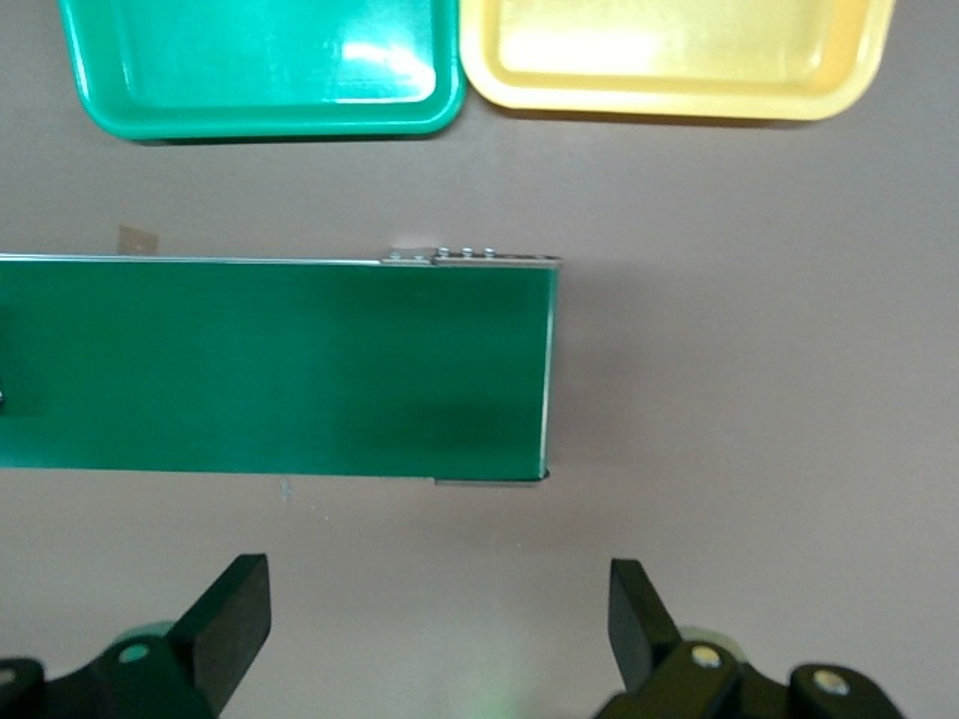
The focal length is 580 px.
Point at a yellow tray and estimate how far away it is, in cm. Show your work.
Position in the image: (708, 59)
Endpoints: (463, 59), (878, 59)
Span in the image = 878 - 463 = 415 px
Real span ≈ 26.2 cm
Depth = focal length × real span / span in the image = 580 × 26.2 / 415 = 36.6 cm
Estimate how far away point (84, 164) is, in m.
0.41
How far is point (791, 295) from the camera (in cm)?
43.7
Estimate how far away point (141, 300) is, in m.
0.37
